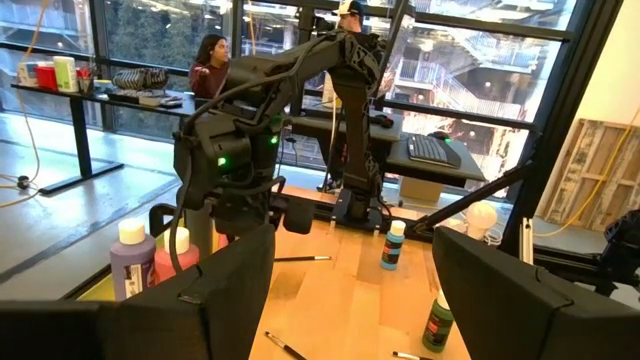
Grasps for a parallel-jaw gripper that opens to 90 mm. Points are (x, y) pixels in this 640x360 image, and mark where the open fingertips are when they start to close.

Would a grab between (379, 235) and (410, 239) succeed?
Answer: Yes

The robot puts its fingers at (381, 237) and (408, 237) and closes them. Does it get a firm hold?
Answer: Yes

